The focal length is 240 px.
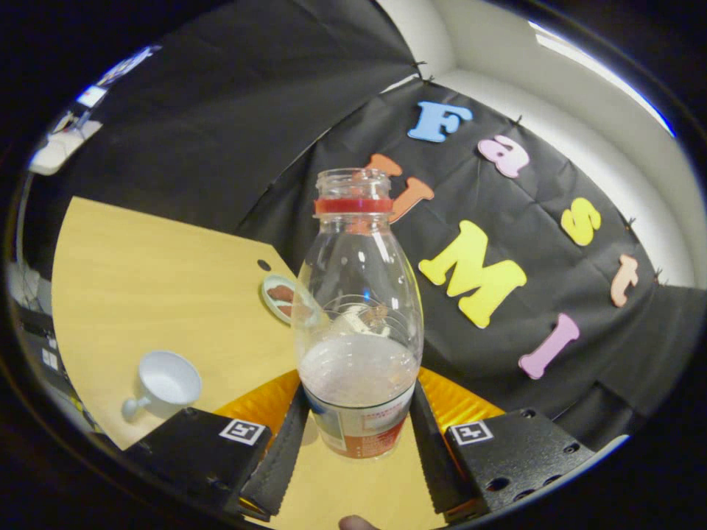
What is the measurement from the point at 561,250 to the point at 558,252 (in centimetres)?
2.0

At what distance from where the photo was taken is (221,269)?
24.32 inches

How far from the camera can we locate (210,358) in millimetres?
351

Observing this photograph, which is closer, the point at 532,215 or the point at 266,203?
the point at 532,215

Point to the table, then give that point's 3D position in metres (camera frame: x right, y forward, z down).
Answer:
[160,280], at (-0.424, 0.405, 0.032)

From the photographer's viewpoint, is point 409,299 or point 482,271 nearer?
point 409,299

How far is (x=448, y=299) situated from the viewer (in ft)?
2.553

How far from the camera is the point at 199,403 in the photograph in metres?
0.252

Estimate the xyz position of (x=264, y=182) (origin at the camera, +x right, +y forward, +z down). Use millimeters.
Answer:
(-423, 1028, -448)

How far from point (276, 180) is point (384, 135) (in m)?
0.576

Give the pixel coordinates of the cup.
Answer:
(166,383)

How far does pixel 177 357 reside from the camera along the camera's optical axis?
0.193m

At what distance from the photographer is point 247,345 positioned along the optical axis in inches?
17.77

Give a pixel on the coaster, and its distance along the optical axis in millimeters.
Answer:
(278, 294), 696 millimeters

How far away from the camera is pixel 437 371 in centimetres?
73.2

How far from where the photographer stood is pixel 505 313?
2.339ft

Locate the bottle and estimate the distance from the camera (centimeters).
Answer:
(358, 316), 8.8 centimeters

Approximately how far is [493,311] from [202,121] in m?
1.383

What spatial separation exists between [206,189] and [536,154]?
1540mm

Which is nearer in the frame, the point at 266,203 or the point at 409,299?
the point at 409,299

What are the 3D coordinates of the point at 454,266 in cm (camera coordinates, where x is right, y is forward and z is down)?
(35.4, 80.0, 0.2)
